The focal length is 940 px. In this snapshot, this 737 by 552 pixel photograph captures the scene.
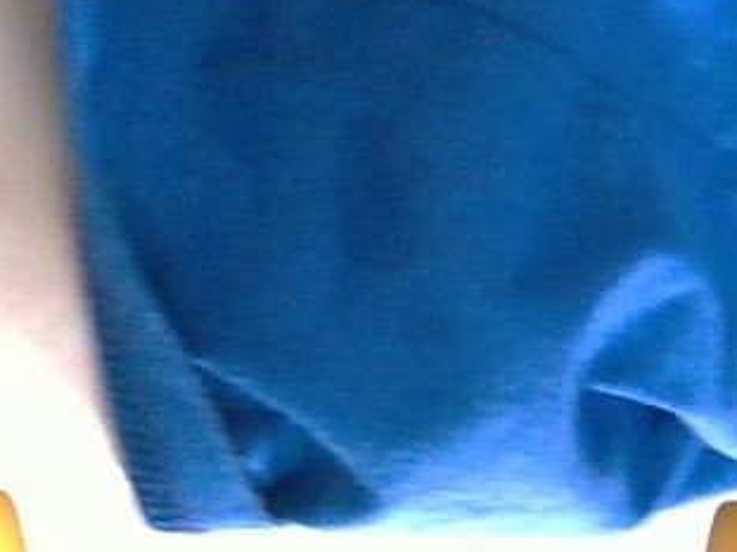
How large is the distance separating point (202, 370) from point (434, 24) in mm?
63

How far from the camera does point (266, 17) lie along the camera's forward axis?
13.0 cm

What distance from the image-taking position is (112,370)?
0.462 feet

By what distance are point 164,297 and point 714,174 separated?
110mm

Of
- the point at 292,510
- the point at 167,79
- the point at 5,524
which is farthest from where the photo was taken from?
the point at 292,510

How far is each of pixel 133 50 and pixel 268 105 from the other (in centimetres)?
2.1

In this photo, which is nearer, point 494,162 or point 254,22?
point 254,22

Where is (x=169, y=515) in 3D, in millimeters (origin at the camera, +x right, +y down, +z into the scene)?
(-31, 37, 148)

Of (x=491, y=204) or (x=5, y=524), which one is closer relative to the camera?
(x=5, y=524)

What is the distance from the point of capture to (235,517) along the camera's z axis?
0.490 feet

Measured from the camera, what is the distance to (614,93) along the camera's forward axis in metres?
0.162

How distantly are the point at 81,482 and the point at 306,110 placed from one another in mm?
68

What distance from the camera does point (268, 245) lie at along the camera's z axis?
140mm

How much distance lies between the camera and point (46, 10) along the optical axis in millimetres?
121

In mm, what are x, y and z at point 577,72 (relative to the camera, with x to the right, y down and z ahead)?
(35, -34, 156)

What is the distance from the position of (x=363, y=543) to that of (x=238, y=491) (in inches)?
1.78

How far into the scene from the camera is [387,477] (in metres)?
0.147

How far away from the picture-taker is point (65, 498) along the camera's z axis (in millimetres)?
148

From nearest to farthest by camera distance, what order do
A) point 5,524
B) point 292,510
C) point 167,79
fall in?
point 5,524 → point 167,79 → point 292,510

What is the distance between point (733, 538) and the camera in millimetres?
91

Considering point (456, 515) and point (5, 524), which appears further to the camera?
point (456, 515)

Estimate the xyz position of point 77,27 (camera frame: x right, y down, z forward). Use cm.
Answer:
(-3.9, -3.3, 12.0)

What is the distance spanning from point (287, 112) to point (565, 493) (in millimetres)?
87
